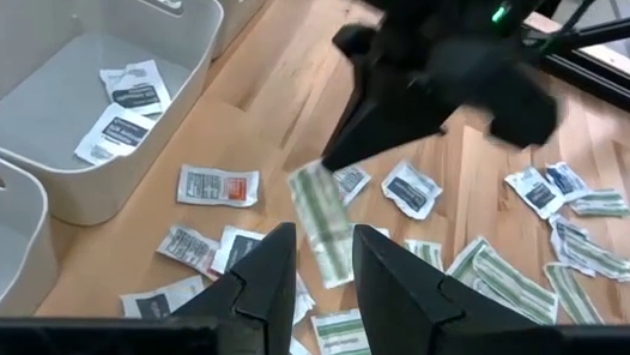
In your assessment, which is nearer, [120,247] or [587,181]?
[120,247]

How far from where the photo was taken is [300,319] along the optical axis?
0.879 ft

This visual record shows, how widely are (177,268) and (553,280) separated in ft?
1.096

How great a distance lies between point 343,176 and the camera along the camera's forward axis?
0.356m

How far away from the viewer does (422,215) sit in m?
0.360

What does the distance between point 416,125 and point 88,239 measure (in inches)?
8.97

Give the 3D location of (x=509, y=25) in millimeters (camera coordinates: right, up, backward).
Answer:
(107, 84, -220)

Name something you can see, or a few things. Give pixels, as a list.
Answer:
- green-and-white strip sachet (321, 216)

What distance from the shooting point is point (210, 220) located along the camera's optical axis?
0.290 metres

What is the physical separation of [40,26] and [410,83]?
0.954 feet

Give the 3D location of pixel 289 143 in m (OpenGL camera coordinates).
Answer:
(-0.024, 0.031, -0.358)

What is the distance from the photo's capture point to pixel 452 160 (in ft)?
1.372

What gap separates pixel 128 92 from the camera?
0.321m

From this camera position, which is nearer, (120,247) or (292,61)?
(120,247)

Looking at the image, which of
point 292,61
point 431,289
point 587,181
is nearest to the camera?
point 431,289

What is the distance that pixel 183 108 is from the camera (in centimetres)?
31.5

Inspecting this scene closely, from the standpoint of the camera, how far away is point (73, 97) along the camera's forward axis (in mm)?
304

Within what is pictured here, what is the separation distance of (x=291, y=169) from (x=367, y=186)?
0.236 feet
